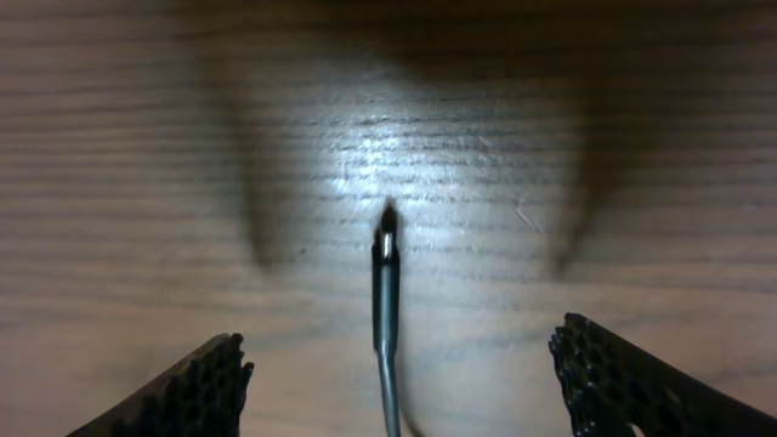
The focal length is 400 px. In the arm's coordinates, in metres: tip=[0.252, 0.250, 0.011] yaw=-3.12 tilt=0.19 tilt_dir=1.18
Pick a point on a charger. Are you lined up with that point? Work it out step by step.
Charger: at (387, 318)
Spot straight below the gripper: (389, 304)
Gap right in the image: about -0.001 m
Gap up in the image: about -0.006 m
Image right, in the arm's axes = (cos(yaw), sin(yaw)) = (cos(-3.12), sin(-3.12)) = (-1.000, -0.022)
Image up, in the arm's axes = (-sin(yaw), cos(yaw)) = (0.022, -1.000)
Move = gap right * image right + gap up * image up = -0.001 * (-1.000, -0.022) + (-0.006) * (0.022, -1.000) = (0.001, 0.006) m
New position = tip + move = (0.252, 0.250) + (0.001, 0.006) = (0.253, 0.256) m
Distance to move = sqrt(0.001^2 + 0.006^2) = 0.006 m
Lined up (within 0.02 m)? 0.006 < 0.02, so yes
